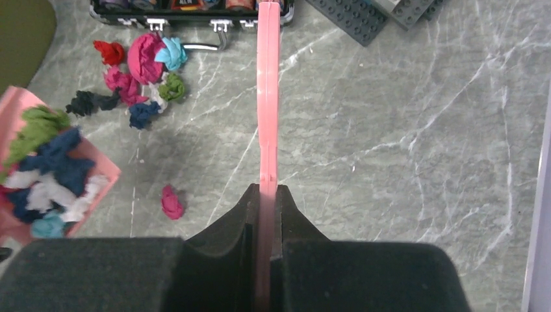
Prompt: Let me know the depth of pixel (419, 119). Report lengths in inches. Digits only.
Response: 16.2

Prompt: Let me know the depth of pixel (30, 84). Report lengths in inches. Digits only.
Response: 18.1

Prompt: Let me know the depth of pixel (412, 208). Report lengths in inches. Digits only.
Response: 16.3

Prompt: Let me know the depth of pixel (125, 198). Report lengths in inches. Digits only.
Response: 17.7

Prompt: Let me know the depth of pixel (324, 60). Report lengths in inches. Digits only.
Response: 16.6

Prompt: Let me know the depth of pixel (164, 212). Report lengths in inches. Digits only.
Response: 17.5

